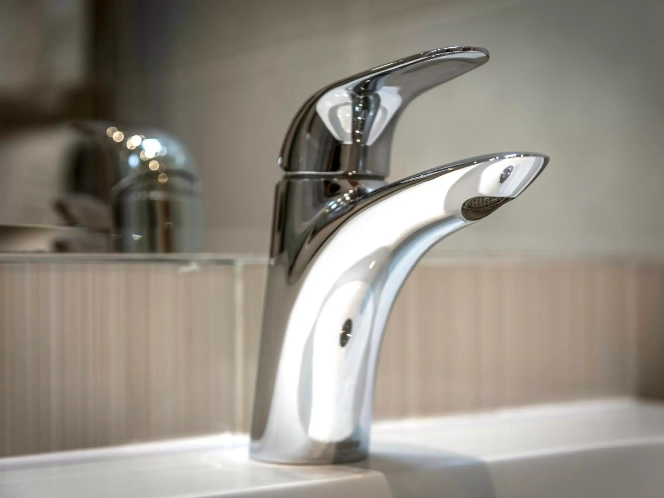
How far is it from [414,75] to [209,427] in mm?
233

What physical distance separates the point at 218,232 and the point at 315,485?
168mm

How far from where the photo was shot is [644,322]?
0.64m

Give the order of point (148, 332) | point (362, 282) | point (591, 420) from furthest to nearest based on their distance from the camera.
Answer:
point (591, 420) > point (148, 332) > point (362, 282)

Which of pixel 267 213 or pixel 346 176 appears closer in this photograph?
pixel 346 176

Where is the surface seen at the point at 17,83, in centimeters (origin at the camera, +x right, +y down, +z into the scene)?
(-16, -8, 42)

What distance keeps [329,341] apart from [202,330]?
113mm

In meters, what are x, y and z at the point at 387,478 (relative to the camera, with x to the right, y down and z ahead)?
(0.03, 0.11, 0.39)

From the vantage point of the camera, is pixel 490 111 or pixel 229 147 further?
pixel 490 111

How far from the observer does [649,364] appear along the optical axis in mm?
644

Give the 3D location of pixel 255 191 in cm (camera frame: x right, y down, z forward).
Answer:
(-4, -3, 49)

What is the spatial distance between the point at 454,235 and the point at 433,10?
0.50 ft

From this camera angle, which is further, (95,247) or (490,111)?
(490,111)

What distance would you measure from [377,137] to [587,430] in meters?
0.24

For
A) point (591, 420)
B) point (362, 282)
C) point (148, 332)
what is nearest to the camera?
point (362, 282)

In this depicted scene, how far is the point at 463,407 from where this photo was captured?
0.56m

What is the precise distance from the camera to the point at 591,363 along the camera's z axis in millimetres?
613

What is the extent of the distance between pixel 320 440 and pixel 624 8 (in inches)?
17.7

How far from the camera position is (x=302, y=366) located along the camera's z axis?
1.25 feet

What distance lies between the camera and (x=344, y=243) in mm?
372

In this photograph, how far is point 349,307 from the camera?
38 centimetres

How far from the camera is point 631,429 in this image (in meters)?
0.51

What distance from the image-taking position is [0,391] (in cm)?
41
